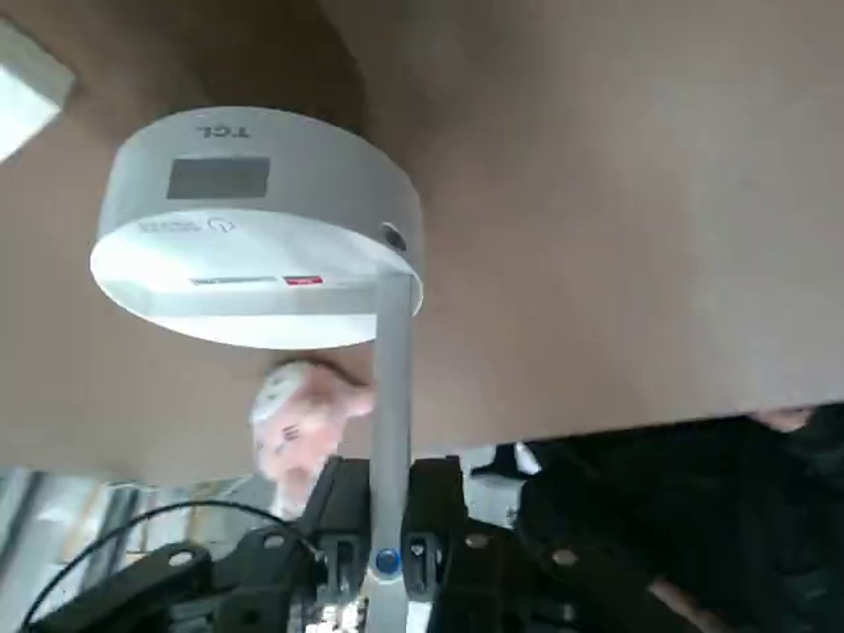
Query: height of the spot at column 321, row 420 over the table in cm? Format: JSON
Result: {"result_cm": 5.4}
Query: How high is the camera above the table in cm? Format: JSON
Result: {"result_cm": 17.8}
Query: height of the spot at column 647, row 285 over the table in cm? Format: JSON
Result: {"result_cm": 0.0}
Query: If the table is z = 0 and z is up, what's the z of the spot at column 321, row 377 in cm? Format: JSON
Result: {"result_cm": 1.8}
